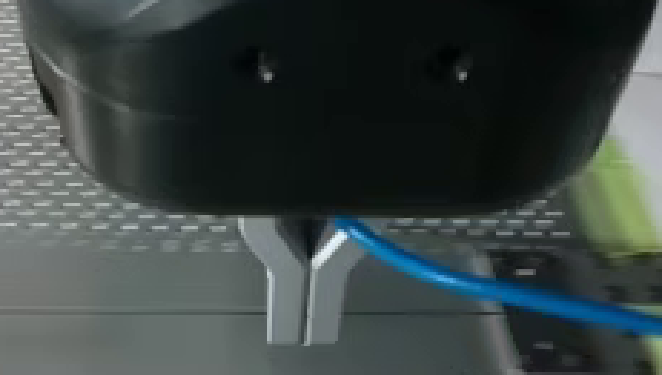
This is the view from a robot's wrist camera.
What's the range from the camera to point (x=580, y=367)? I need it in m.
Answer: approx. 0.543 m
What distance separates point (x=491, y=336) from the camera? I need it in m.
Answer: approx. 0.552 m
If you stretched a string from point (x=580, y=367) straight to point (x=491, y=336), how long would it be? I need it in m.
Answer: approx. 0.055 m
